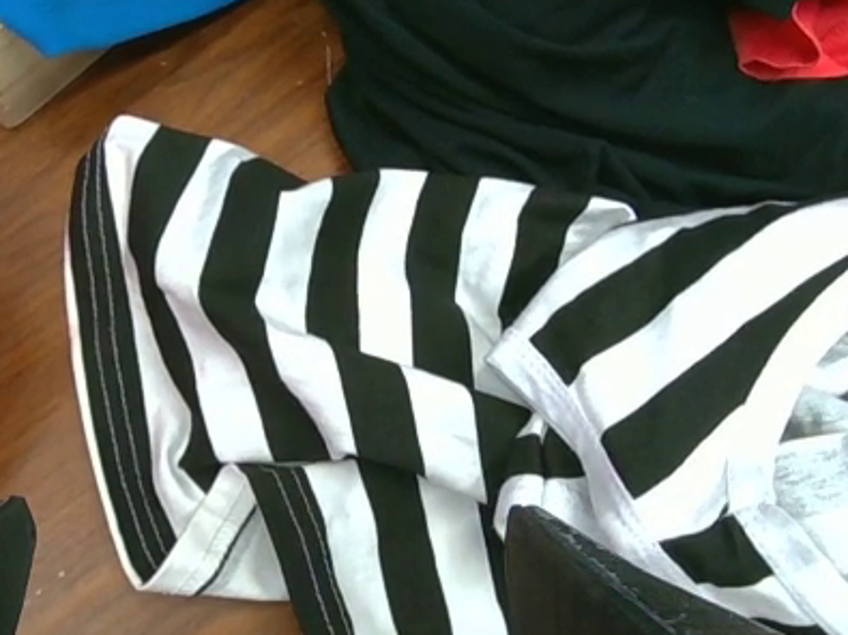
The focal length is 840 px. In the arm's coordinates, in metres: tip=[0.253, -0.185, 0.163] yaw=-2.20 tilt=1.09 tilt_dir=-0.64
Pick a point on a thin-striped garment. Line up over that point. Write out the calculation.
Thin-striped garment: pixel (338, 370)
Where the gripper would land: (274, 558)
Error right in the image ≈ 0.019 m
Error up in the image ≈ 0.056 m
Image right, in the arm's axes = (cos(yaw), sin(yaw)) = (cos(-2.20), sin(-2.20)) = (-0.589, -0.808)
Image up, in the arm's axes = (-sin(yaw), cos(yaw)) = (0.808, -0.589)
Move = error right * image right + error up * image up = 0.019 * (-0.589, -0.808) + 0.056 * (0.808, -0.589) = (0.034, -0.048) m
New position = tip + move = (0.253, -0.185) + (0.034, -0.048) = (0.287, -0.233) m
Distance to move = sqrt(0.034^2 + (-0.048)^2) = 0.059 m
Already lined up (within 0.02 m)? 0.059 >= 0.02, so no
